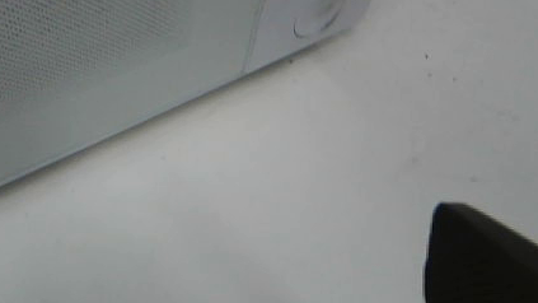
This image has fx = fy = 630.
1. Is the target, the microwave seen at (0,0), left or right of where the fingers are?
Going by the photo, left.
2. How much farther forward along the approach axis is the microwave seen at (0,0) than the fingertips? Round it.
Approximately 0.13 m.
